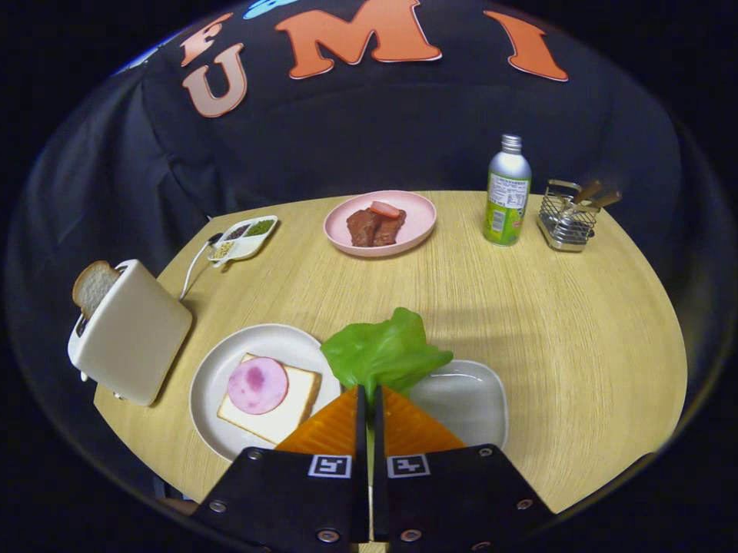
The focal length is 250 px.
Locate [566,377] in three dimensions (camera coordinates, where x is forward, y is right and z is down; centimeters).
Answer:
(18.7, 21.4, 12.2)

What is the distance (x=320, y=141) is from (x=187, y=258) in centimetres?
51.4

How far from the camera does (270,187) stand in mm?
780

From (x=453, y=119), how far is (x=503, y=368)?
0.57 metres

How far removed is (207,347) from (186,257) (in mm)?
398

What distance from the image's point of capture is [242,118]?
1.817 feet

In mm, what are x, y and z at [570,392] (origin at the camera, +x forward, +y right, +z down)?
(173, 213, 137)

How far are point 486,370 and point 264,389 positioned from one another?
0.739 feet

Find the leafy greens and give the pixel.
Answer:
(384, 352)

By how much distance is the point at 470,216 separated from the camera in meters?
0.44

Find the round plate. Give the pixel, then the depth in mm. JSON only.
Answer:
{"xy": [218, 385], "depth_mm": 248}

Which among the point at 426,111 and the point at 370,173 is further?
the point at 370,173

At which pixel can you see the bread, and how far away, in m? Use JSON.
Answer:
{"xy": [287, 407], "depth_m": 0.209}

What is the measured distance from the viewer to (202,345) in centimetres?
32.4

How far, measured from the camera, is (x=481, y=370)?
21.1 cm

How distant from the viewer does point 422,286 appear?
33.3 centimetres

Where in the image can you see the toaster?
(132,332)

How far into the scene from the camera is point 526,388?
0.643 ft

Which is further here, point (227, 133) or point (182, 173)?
point (182, 173)

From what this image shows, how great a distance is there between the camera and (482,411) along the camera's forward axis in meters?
0.19

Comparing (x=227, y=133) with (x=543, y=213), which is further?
(x=227, y=133)
